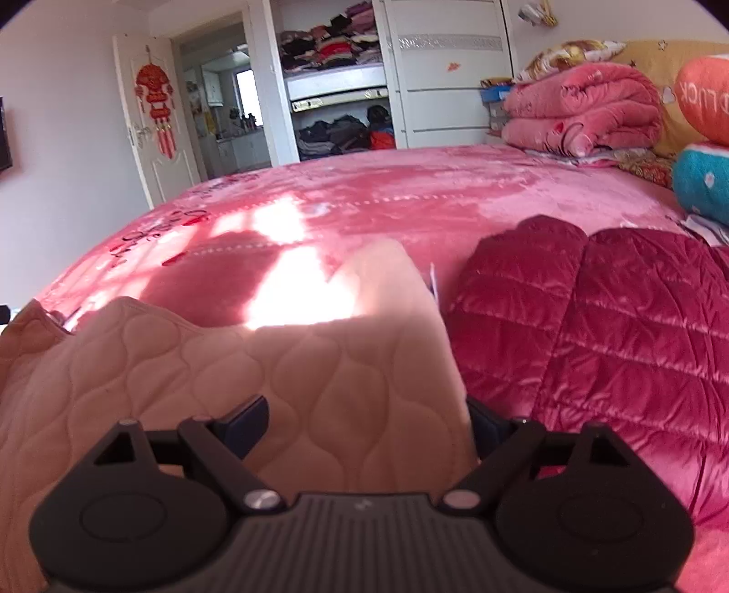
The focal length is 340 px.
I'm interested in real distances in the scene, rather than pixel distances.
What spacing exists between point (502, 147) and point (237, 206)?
3.478ft

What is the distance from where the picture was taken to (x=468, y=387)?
171mm

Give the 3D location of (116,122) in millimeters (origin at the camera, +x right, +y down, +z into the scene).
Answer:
(-1668, -1332, 1537)

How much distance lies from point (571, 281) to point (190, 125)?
313.3cm

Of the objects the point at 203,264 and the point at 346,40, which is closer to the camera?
the point at 203,264

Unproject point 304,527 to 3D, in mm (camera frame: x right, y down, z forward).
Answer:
(-10, 35, 49)

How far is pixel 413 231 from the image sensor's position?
1.415 ft

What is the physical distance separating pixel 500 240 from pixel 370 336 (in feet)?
0.609

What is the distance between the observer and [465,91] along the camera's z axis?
1850mm

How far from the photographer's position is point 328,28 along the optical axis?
5.813 ft

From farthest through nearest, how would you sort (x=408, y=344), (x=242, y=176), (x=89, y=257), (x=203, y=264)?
(x=242, y=176) → (x=89, y=257) → (x=203, y=264) → (x=408, y=344)

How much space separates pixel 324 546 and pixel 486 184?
0.674 meters

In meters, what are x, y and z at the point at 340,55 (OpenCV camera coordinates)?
(-0.158, -1.818, 1.810)

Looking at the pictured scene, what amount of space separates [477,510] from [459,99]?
2474 millimetres

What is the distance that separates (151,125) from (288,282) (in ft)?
8.130

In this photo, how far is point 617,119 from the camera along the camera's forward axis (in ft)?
2.214

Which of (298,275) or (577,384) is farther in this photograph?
(298,275)

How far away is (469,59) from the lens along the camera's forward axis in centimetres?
172.1

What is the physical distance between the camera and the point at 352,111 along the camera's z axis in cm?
217.3

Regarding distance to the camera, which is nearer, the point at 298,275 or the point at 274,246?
the point at 298,275

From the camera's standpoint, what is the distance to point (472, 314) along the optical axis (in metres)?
0.207

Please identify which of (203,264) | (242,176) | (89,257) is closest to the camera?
(203,264)

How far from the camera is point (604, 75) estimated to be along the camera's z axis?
2.065 ft
